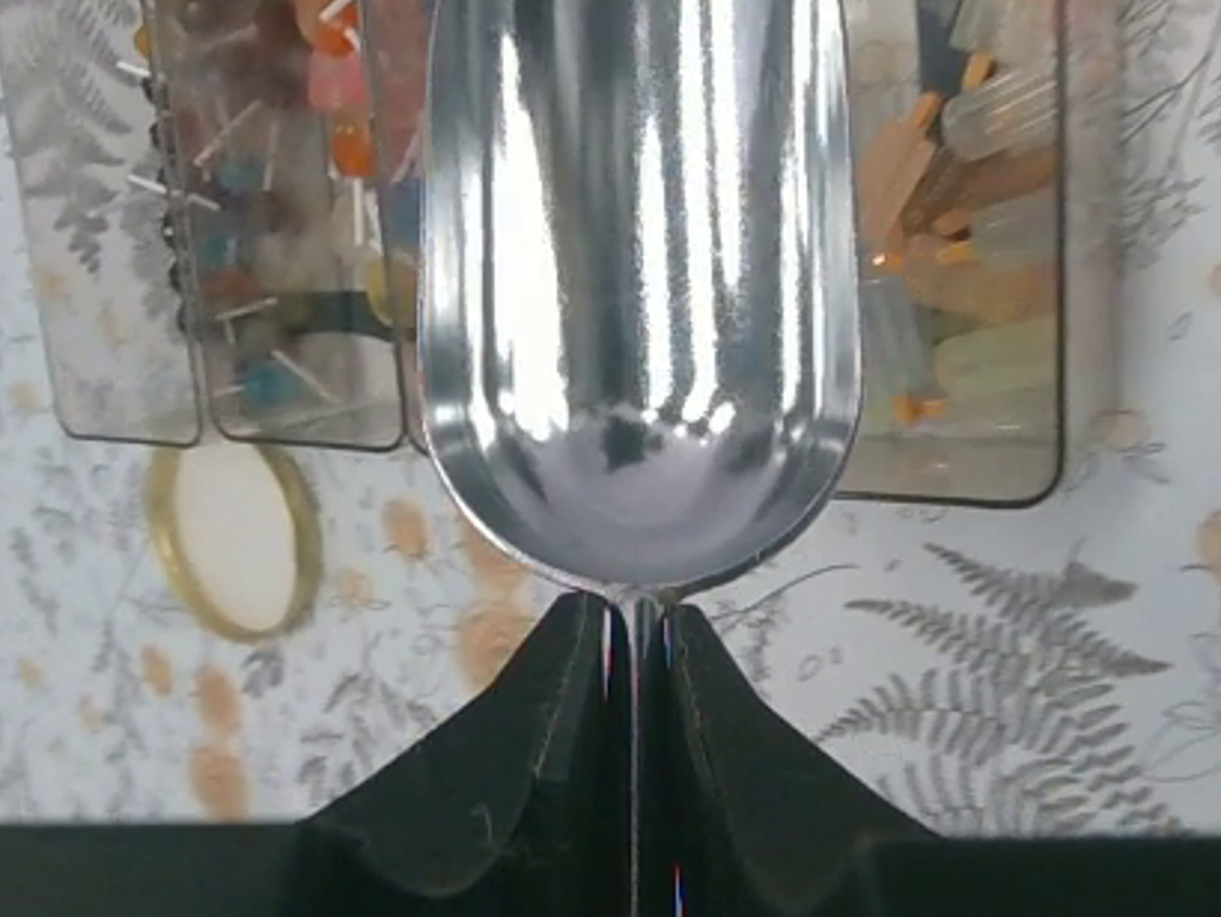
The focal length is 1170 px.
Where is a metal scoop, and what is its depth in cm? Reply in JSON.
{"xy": [641, 361], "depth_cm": 14.8}
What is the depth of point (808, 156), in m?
0.15
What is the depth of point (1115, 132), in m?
0.24
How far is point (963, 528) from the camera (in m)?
0.28
